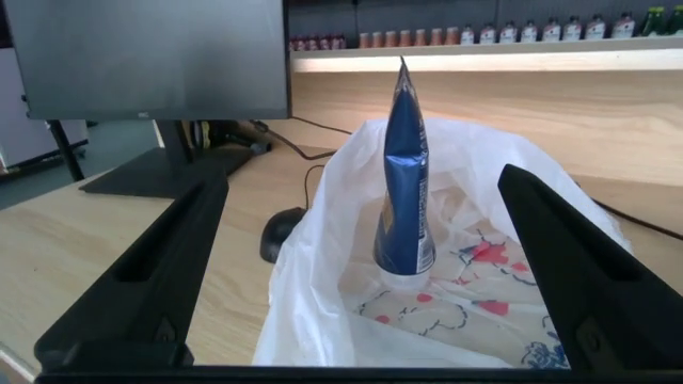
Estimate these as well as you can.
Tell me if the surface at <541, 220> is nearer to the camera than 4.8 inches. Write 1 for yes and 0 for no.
1
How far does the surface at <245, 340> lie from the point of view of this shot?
Around 12.0 inches.
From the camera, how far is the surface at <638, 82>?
About 17.7 inches.
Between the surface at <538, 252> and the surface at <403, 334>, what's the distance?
The distance is about 8.6 inches.
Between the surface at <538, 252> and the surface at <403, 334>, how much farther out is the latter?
Around 7.6 inches deeper.
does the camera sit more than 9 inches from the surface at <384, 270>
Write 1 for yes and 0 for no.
1
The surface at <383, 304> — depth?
Looks like 12.8 inches.
